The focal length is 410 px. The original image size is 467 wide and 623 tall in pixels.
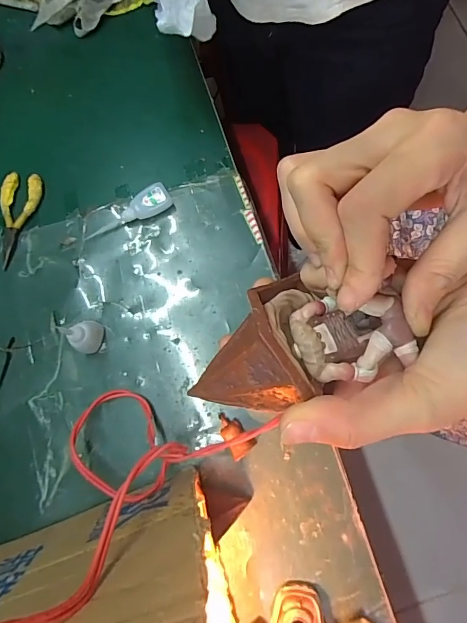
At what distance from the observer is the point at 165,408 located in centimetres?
48.7

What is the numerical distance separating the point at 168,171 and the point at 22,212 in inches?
7.50

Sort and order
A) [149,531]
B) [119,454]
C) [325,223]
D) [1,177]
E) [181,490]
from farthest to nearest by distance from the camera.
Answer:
[1,177] > [119,454] > [181,490] > [149,531] > [325,223]

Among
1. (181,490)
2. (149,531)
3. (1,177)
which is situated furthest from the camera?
(1,177)

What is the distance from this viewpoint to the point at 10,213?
510 millimetres

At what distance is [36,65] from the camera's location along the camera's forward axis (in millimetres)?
548

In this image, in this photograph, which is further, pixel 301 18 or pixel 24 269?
pixel 24 269

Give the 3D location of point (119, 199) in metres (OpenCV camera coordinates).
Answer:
(-0.151, -0.150, 0.525)

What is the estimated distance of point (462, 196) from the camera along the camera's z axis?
0.523ft

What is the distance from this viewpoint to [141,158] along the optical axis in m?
0.533

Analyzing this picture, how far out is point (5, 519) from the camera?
47.1 centimetres

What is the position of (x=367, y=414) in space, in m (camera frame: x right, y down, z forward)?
(0.051, 0.037, 0.161)

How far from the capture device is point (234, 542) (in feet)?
1.537

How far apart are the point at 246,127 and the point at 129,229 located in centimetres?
39.5

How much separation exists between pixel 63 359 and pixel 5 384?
67mm

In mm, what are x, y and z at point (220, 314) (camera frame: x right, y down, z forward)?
(-15, -1, 501)

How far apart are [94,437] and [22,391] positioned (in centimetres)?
9.9

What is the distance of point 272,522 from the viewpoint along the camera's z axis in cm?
47.3

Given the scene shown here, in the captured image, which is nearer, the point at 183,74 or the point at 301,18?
the point at 301,18

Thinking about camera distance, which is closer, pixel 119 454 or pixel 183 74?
pixel 119 454

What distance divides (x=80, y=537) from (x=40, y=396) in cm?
16.4

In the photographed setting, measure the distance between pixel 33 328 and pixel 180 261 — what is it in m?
0.191

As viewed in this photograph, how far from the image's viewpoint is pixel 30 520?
1.539 feet
